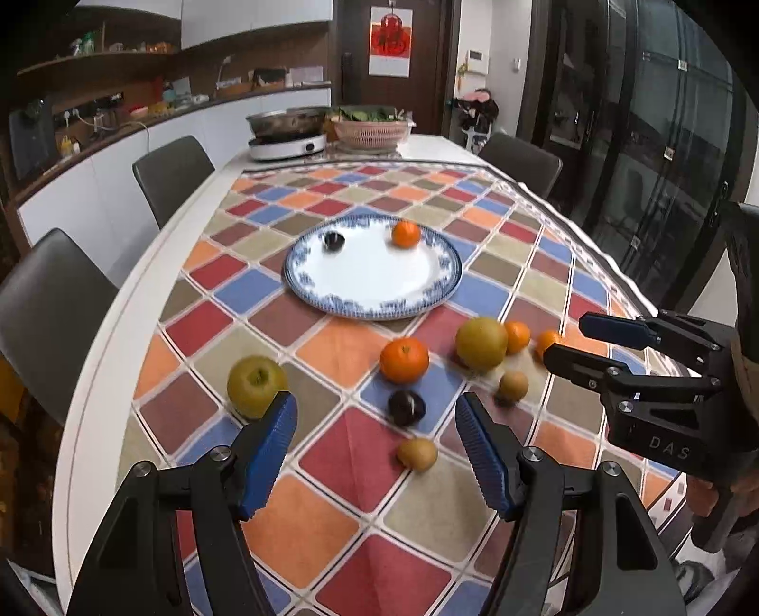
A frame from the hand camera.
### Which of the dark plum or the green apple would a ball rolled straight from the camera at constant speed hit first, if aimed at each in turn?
The green apple

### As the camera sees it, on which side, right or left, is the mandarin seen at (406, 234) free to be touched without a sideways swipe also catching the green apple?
Right

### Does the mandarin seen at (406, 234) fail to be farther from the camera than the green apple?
No

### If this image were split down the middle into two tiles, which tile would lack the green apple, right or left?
Right

